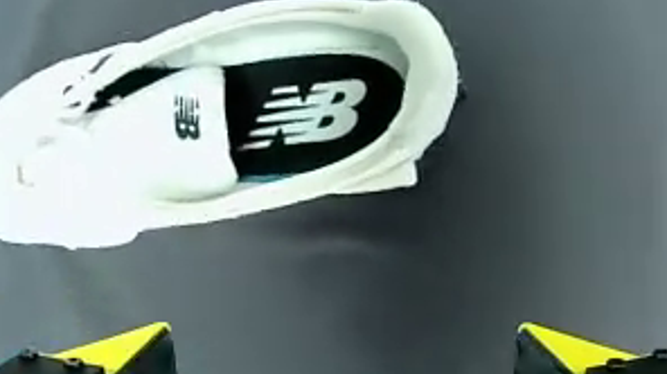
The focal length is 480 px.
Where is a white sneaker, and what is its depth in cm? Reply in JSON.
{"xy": [278, 102], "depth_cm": 22.1}
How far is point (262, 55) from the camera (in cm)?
20.9
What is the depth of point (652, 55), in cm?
25.9
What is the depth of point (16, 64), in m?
0.265
